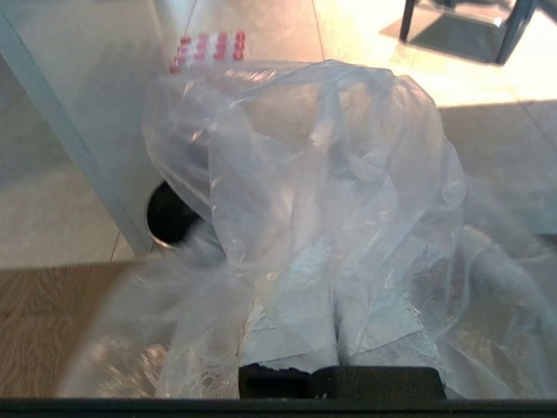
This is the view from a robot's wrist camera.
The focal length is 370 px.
### What's the depth of the spot at [503, 82] in this frame? No need to be exact.
Roughly 130 cm from the viewpoint.

### Estimate, in the real 3D scene, the distance from the spot at [503, 82] to the spot at [476, 175]. No need to be exact.
They're about 53 cm apart.

### Find which of the spot at [108, 162] and the spot at [476, 175] lies farther from the camera.
That's the spot at [476, 175].

### Give an estimate of the distance between the spot at [496, 57] and the spot at [471, 169]. No need to be exact.
~69 cm

### In this image, is the spot at [496, 57] over 200 cm away from the camera?
no

### How far does the spot at [471, 169] lie from the point of view of this shot? No need to be exact.
About 102 cm from the camera.

### How far away does the spot at [436, 49] sit from the point where this was shot? No need to be exact.
It's roughly 149 cm from the lens.

### So how far away from us is the spot at [51, 217] in this picture? No need to be exact.
Close to 105 cm.

